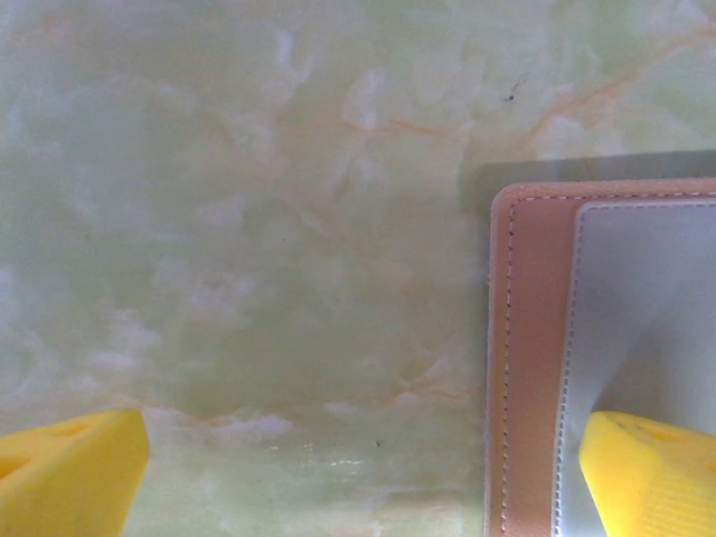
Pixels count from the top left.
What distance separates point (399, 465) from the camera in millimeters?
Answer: Approx. 100 millimetres.
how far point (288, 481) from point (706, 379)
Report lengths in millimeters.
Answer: Approx. 93 millimetres.
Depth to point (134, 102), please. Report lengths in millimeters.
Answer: Approx. 92 millimetres.
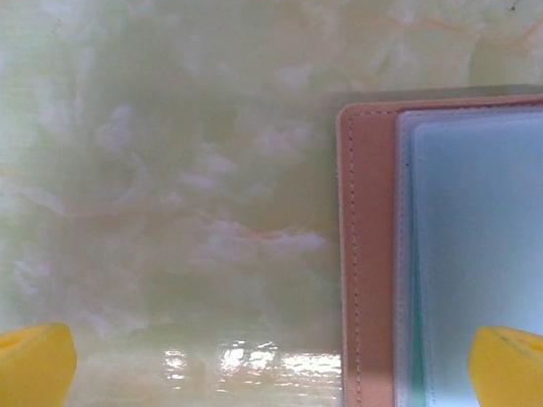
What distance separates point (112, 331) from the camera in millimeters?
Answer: Approx. 124 millimetres.
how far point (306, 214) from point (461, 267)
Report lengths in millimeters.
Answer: Approx. 45 millimetres.
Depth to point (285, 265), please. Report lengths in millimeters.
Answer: Approx. 121 millimetres.
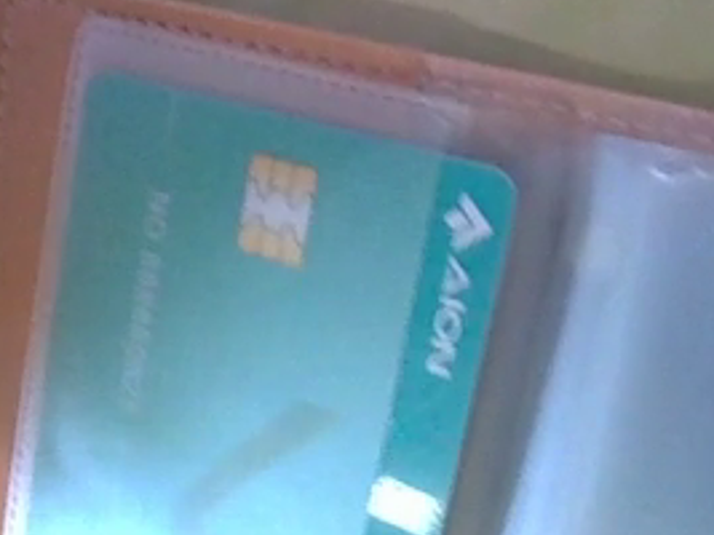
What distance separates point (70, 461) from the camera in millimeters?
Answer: Approx. 142 millimetres.
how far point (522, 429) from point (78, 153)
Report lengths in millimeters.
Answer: Approx. 66 millimetres.
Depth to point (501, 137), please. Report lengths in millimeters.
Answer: Approx. 112 millimetres.
